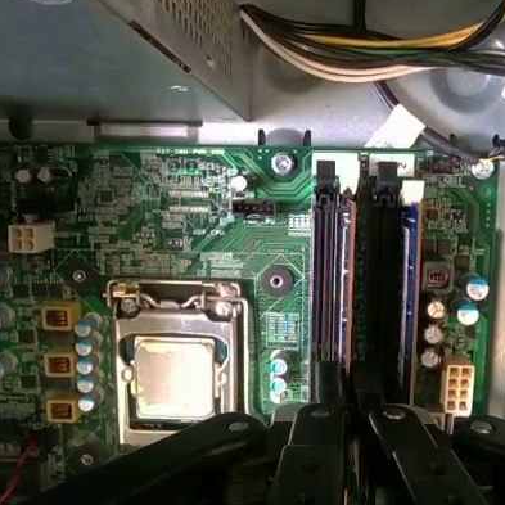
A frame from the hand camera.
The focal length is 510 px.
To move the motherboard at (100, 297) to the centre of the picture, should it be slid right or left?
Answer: right
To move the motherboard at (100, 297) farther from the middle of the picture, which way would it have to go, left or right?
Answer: left
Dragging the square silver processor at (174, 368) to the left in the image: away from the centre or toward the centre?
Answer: away from the centre
